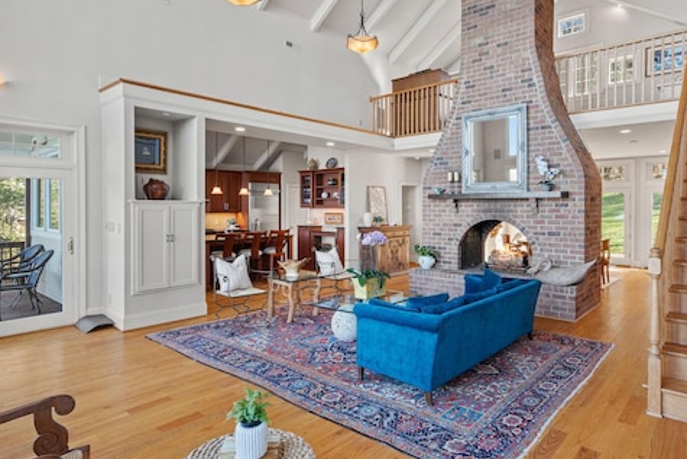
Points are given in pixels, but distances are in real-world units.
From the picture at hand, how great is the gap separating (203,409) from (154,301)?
8.59 feet

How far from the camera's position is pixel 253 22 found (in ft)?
24.1

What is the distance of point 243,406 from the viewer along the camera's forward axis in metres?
1.76

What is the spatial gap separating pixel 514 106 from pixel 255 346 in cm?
444

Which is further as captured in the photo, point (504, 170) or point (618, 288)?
point (618, 288)

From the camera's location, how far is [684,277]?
3272 millimetres

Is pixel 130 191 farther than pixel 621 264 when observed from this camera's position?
No

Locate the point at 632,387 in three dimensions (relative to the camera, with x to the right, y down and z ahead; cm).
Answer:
(223, 121, 319)

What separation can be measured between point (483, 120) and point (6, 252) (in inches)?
240

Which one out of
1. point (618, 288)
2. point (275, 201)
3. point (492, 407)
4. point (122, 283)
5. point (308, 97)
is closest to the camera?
point (492, 407)

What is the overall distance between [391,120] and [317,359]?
6.20 metres

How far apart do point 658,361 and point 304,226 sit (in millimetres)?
7680

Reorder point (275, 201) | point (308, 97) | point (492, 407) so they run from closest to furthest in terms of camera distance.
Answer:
1. point (492, 407)
2. point (308, 97)
3. point (275, 201)

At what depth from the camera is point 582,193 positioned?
16.5 feet

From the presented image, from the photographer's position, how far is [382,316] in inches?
123

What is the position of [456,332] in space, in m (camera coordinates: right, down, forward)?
(0.80, 0.72, 3.00)

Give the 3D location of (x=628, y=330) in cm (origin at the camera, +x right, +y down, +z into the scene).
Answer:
(316, 112, 457)

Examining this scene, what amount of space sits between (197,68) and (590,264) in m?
6.16

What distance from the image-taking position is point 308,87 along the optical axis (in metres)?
8.21

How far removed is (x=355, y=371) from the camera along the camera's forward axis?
3.66 metres

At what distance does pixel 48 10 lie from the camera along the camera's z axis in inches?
202

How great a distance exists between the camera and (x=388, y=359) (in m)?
3.18

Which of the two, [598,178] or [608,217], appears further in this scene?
[608,217]
